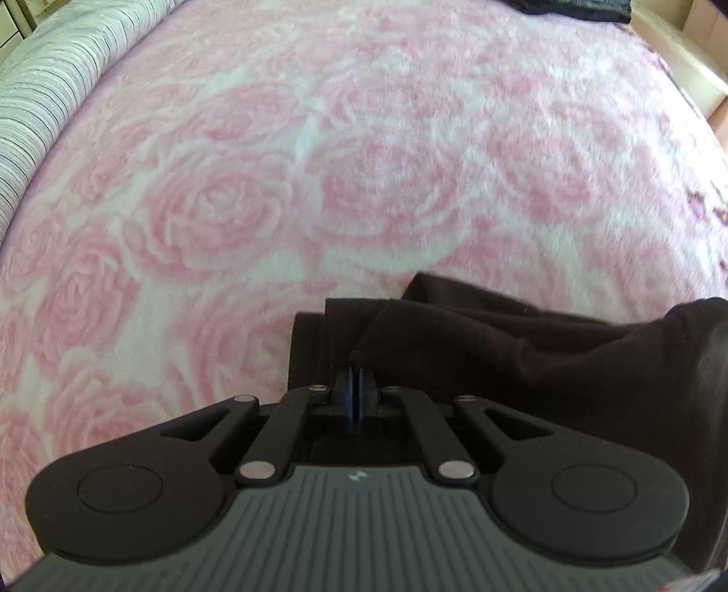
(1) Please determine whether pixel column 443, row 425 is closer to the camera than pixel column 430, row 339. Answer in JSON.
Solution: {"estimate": true}
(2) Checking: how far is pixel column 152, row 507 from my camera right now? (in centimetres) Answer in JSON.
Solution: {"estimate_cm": 4.4}
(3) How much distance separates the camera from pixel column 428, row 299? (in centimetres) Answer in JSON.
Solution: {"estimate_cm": 18.5}
